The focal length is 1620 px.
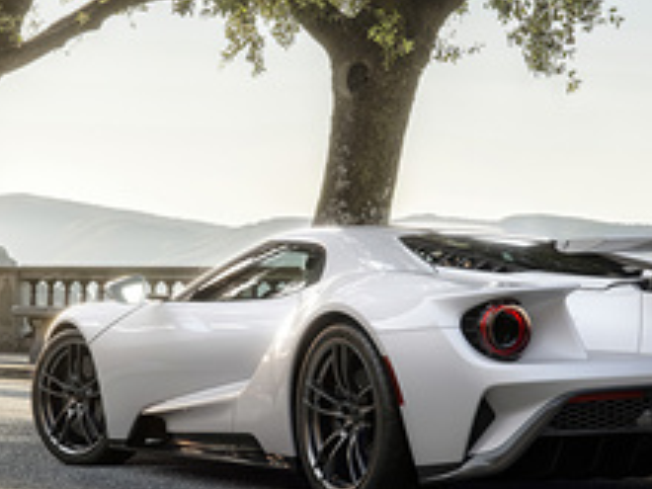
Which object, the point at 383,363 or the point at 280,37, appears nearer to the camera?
the point at 383,363

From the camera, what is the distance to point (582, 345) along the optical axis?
6.38 m

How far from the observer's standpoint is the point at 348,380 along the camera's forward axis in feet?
22.4

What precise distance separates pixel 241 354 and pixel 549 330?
5.48ft

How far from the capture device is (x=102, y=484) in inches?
308

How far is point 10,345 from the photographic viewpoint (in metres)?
24.4

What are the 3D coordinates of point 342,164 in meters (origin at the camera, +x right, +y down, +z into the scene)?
(0.18, -0.91, 18.45)

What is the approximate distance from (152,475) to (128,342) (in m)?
0.69

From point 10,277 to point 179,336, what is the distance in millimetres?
17085

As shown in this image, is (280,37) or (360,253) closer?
(360,253)

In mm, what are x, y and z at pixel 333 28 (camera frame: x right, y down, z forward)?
(82, -2512, 18865)

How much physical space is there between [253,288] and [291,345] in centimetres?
75

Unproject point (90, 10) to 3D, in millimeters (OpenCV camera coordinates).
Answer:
(-3380, -3358, 23142)

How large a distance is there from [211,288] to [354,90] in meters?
10.8

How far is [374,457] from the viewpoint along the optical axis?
662 cm

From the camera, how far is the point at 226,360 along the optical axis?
24.8 feet

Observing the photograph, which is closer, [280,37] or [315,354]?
[315,354]

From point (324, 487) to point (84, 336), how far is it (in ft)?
7.01

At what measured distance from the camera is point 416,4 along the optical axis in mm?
18928

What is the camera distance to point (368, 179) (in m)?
18.3

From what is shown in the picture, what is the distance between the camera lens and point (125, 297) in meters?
8.21
